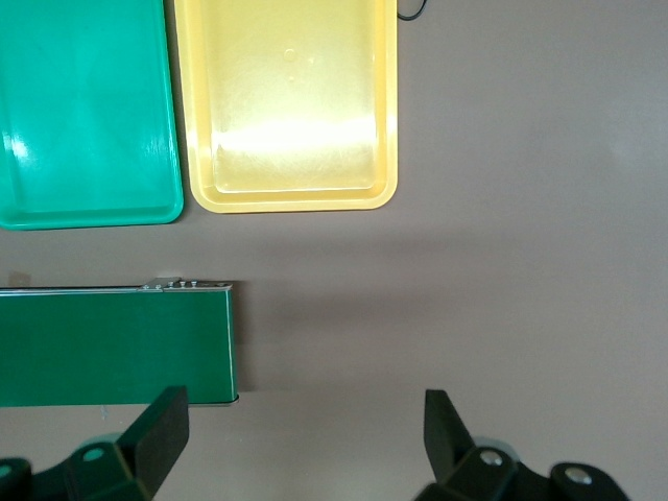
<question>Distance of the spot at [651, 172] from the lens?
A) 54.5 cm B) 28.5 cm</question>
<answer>A)</answer>
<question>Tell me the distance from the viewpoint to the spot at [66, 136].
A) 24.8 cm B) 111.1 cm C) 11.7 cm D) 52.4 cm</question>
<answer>D)</answer>
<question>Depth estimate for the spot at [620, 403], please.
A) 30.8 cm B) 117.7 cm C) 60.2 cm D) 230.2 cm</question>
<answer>C)</answer>
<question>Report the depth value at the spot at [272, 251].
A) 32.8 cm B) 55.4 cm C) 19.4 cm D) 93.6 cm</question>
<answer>B)</answer>
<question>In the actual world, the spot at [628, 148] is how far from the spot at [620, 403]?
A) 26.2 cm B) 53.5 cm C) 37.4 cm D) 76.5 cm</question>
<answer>C)</answer>
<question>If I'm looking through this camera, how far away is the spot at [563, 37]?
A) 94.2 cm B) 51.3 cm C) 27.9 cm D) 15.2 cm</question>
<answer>B)</answer>
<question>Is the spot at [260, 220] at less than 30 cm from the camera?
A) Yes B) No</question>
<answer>B)</answer>
